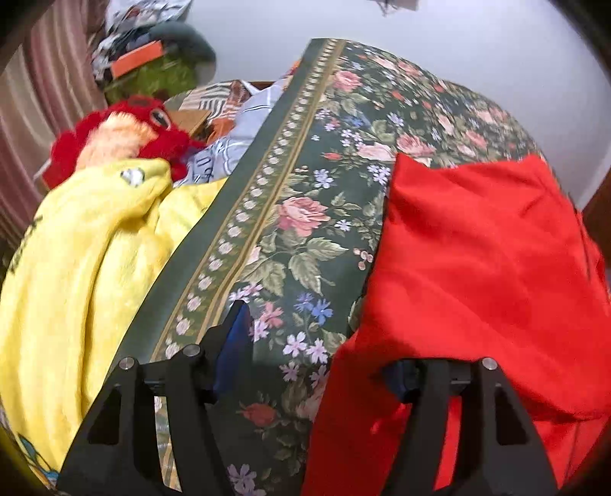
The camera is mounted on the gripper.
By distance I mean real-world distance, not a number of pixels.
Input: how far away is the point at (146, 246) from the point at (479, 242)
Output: ~243 mm
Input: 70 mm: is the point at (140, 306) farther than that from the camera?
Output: yes
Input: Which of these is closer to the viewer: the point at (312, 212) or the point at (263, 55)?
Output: the point at (312, 212)
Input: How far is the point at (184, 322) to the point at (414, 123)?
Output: ~396 mm
